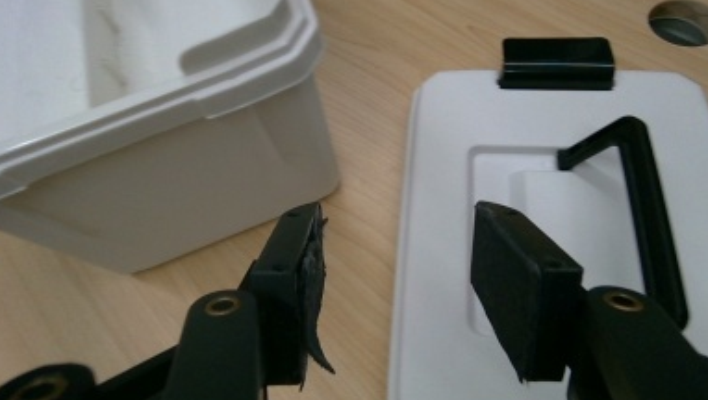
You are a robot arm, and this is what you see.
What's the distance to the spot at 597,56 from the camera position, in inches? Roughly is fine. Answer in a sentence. The spot at 597,56 sits 9 in from the camera.
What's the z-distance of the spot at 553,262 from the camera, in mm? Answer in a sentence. The camera is separated from the spot at 553,262 by 71 mm.
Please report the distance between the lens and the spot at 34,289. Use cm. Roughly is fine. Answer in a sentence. Looking through the camera, the spot at 34,289 is about 27 cm away.
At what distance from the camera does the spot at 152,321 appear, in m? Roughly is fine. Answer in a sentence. The spot at 152,321 sits 0.25 m from the camera.
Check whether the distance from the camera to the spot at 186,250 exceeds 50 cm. No.
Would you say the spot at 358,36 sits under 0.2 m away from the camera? No.
